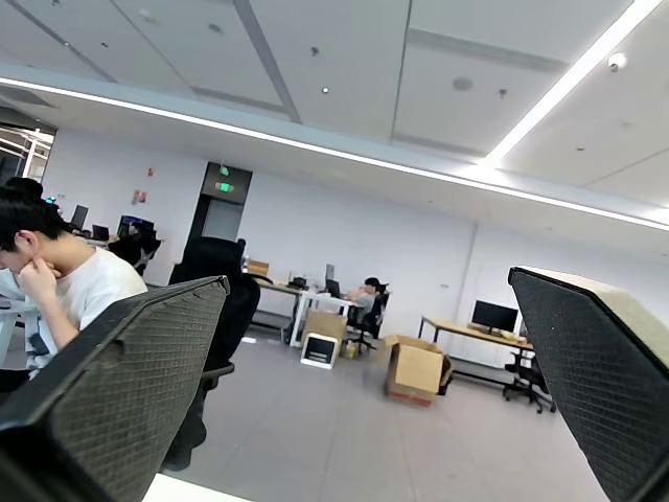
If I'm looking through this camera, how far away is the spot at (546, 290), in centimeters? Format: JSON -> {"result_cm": 8.1}
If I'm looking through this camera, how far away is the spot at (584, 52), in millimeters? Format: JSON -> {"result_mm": 1760}
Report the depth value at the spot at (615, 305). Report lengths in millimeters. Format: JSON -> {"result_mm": 63}
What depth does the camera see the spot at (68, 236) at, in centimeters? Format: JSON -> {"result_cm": 95.3}
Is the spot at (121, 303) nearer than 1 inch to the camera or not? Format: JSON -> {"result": false}
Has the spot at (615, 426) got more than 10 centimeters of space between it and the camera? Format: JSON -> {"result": false}
